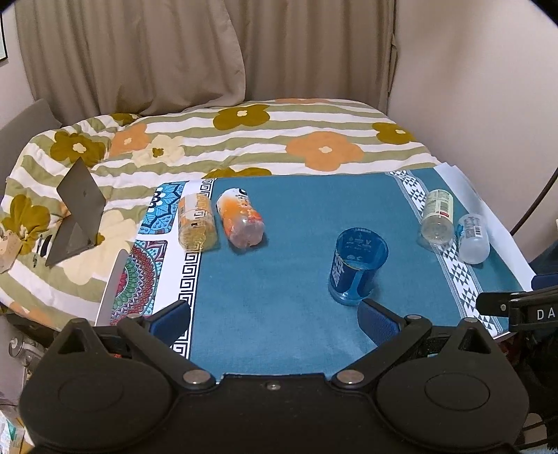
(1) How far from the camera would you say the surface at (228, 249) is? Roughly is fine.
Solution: 0.40 meters or so.
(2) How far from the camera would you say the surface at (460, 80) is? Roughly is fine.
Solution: 0.71 meters or so.
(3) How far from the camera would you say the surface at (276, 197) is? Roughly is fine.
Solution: 0.48 meters or so.
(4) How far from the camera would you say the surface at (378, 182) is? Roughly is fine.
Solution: 0.51 meters or so.
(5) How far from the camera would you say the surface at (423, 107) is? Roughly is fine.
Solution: 1.01 meters or so.
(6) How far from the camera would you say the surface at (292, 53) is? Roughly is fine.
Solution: 1.16 meters or so.
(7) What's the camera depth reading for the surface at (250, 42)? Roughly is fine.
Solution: It's 1.09 meters away.
